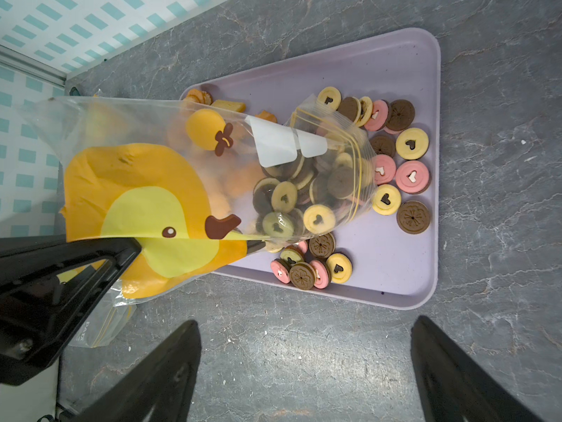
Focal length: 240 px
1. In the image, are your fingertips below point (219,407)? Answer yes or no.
no
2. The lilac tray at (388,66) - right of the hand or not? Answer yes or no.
yes
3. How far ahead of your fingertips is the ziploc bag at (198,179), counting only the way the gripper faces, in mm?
approx. 82mm
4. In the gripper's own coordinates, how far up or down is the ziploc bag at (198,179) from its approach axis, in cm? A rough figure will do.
3cm up
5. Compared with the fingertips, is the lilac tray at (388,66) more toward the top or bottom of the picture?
top
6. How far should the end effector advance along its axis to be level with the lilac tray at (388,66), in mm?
approx. 241mm
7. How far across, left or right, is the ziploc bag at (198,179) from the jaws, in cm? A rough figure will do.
7cm left
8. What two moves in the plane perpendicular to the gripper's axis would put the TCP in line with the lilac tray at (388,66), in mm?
95mm right, 98mm up
